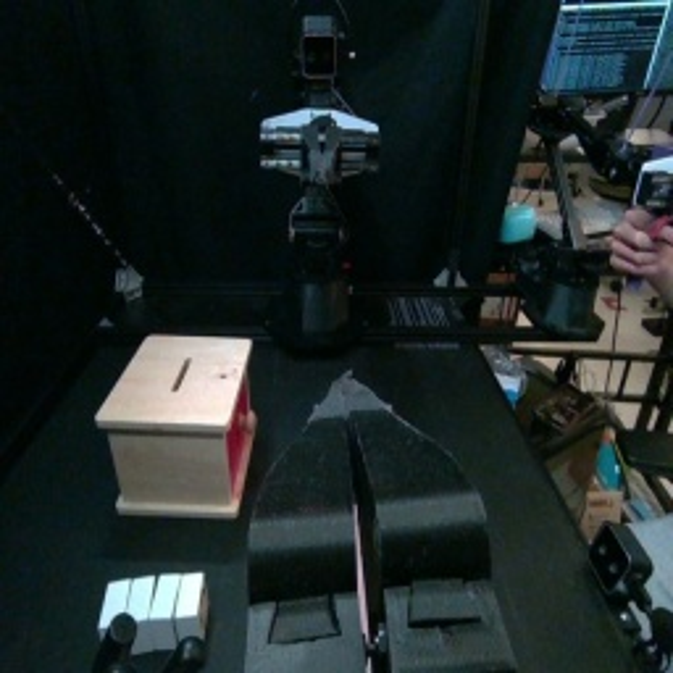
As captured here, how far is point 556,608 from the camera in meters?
0.429

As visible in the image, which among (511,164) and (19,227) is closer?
(19,227)

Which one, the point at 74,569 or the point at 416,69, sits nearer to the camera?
the point at 74,569

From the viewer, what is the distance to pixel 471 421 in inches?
24.76

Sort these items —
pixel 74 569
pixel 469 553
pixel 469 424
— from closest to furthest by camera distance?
pixel 469 553
pixel 74 569
pixel 469 424

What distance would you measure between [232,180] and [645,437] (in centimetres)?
83.2

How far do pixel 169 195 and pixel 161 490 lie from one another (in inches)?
21.20

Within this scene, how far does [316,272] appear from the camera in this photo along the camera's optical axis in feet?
2.287

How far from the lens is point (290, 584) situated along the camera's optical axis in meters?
0.070

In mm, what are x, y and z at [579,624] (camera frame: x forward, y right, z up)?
(418, 248, -220)

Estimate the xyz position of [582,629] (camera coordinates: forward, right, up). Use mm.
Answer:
(415, 249, -222)

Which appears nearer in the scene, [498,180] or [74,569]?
[74,569]

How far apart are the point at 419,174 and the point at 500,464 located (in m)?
0.470

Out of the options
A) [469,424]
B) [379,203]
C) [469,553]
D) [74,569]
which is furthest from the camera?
[379,203]

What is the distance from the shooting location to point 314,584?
2.77 inches

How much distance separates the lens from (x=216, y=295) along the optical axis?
883mm

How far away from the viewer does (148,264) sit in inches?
36.26

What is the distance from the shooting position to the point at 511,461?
1.890ft

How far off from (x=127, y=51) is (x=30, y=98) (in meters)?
0.213

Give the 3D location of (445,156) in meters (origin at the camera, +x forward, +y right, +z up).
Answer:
(0.832, 0.217, 0.278)

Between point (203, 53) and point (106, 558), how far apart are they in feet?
2.180

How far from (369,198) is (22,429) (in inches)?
26.17

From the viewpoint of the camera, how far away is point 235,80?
78.4 centimetres
